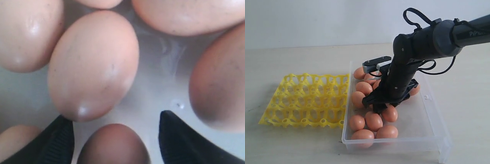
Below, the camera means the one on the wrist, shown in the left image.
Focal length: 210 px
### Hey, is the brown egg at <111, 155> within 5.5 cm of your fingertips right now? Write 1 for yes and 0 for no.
1

